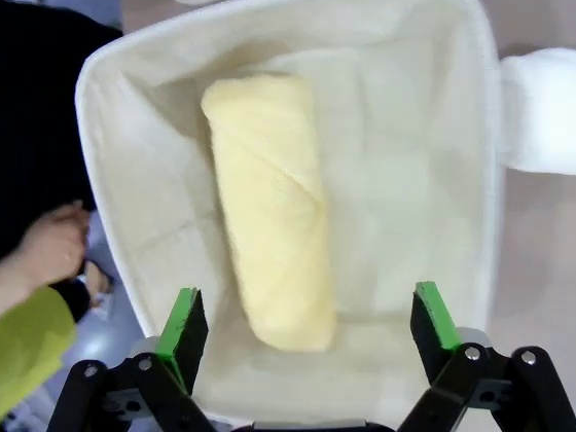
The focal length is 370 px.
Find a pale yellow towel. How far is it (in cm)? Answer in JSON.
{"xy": [267, 206], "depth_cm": 25.2}
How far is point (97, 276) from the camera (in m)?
1.537
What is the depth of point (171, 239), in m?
0.261
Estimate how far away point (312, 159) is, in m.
0.256
